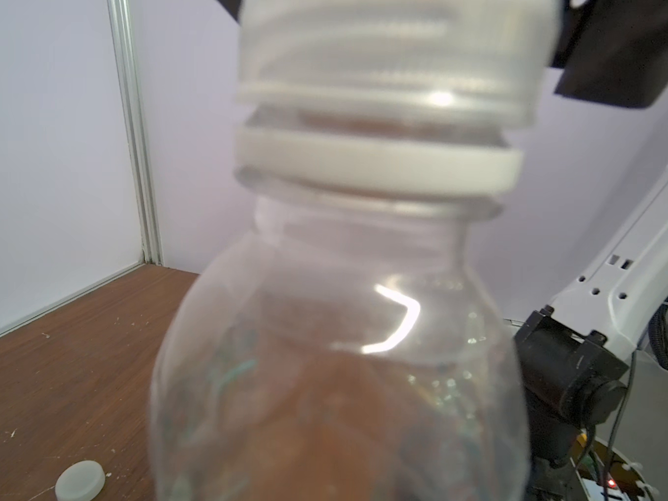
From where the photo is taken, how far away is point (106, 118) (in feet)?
2.00

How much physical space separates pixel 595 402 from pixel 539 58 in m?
0.29

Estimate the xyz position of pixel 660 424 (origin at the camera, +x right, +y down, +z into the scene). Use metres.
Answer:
(0.416, 0.210, 0.458)

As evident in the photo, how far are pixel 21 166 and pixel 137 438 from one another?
0.45 metres

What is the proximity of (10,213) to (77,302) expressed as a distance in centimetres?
17.7

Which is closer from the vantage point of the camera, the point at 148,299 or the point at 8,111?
the point at 8,111

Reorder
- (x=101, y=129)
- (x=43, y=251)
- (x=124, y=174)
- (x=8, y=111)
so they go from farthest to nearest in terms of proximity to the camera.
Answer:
(x=124, y=174) → (x=101, y=129) → (x=43, y=251) → (x=8, y=111)

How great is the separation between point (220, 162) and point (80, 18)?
302 millimetres

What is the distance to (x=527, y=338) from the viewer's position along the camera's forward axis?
1.119 feet

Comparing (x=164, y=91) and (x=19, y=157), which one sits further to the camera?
(x=164, y=91)

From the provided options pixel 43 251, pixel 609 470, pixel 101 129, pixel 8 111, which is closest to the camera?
pixel 609 470

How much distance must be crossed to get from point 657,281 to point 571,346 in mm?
79

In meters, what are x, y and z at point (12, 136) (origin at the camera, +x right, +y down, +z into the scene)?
(-0.486, -0.162, 0.459)

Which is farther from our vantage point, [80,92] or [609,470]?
[80,92]

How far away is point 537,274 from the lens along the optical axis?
61.3 cm

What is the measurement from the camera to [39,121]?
0.49 metres

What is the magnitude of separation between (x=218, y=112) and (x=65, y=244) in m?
0.36

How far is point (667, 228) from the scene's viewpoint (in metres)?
0.31

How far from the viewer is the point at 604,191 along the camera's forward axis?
21.93 inches

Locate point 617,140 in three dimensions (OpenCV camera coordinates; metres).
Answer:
(0.389, -0.139, 0.535)

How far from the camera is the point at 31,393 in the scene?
35.9 centimetres

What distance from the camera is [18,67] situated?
461mm

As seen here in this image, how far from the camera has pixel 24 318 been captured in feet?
1.62
